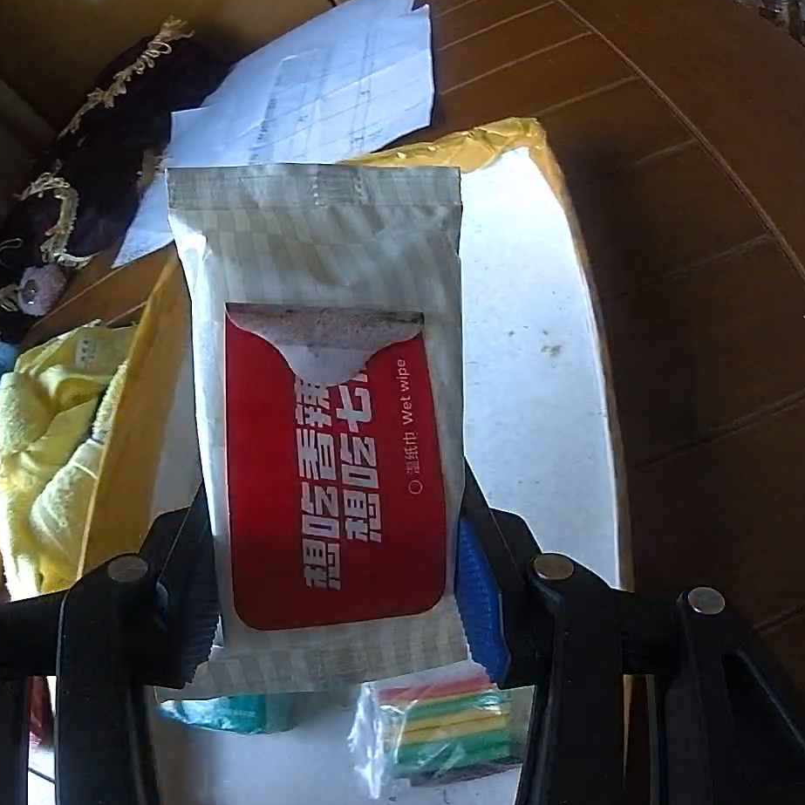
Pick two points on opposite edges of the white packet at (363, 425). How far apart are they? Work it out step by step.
Actual size ≈ 4.9 cm
Edges: (198, 432), (461, 422)
Size in the image = √((461 - 198)² + (432 - 422)²) = 263 px
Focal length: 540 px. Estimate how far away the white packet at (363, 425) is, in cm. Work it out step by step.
Distance from the camera = focal length · actual size / size in the image = 540 · 4.9 / 263 = 10.1 cm
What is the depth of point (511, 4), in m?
0.338
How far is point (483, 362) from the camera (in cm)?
19.3
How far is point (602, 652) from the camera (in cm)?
5.6
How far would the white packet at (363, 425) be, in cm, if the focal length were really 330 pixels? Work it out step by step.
Distance from the camera = focal length · actual size / size in the image = 330 · 4.9 / 263 = 6.1 cm
